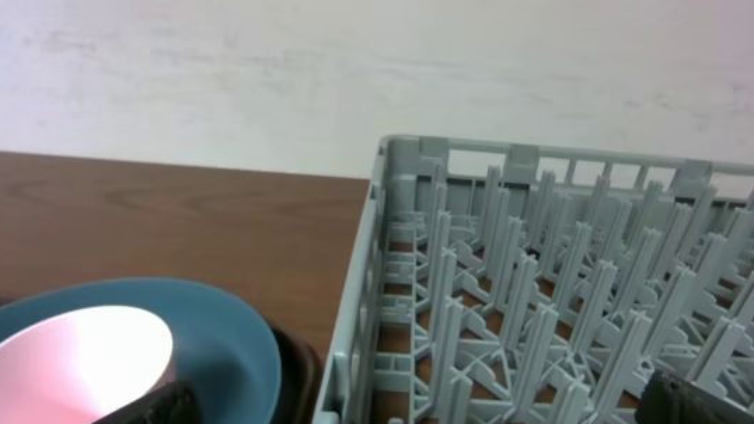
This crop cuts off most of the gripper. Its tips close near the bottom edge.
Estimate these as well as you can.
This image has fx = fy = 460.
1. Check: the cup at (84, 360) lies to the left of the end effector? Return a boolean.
True
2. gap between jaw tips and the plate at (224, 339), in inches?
That's about 10 inches.
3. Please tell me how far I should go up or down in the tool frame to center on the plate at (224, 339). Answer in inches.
Move the gripper 4 inches down.
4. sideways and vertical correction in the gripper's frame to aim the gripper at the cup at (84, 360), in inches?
You'd move 6 inches left and 3 inches down.
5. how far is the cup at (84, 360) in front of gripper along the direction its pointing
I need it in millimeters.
About 105 millimeters, forward only.
